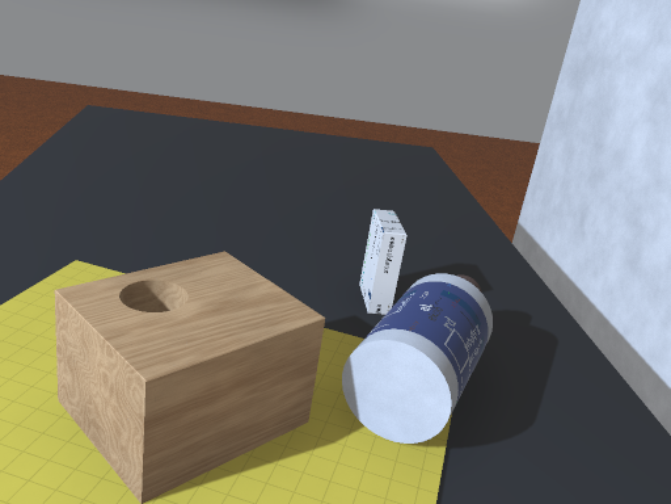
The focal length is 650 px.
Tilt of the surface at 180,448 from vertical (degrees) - 0°
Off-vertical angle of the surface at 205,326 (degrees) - 90°
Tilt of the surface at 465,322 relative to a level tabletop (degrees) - 39°
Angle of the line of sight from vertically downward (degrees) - 66°
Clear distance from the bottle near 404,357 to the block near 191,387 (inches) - 0.7 inches
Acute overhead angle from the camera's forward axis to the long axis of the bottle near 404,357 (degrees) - 21°
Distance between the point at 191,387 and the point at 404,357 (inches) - 4.8 inches
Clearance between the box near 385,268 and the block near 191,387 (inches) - 5.3 inches
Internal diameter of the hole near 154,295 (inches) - 1.4 inches
